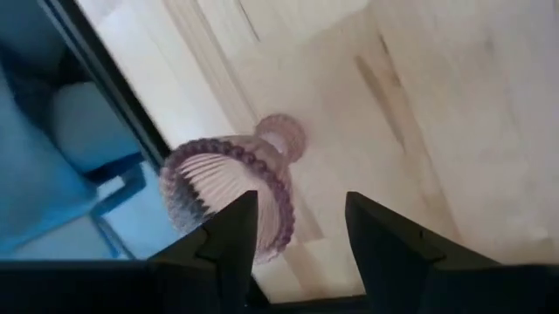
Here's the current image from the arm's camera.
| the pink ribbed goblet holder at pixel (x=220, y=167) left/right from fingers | Left 0.039m |
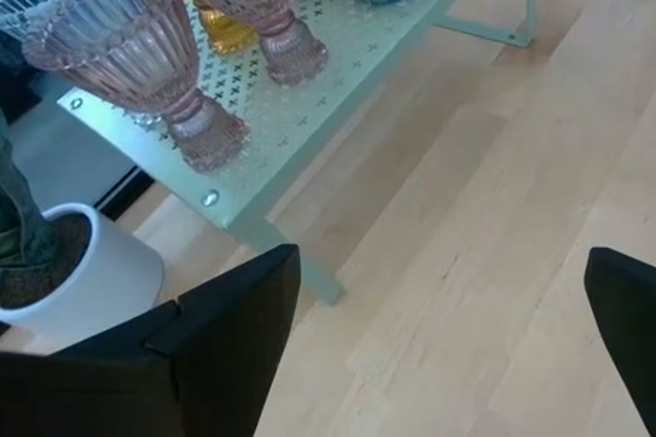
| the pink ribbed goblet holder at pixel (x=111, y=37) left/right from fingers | Left 0.126m |
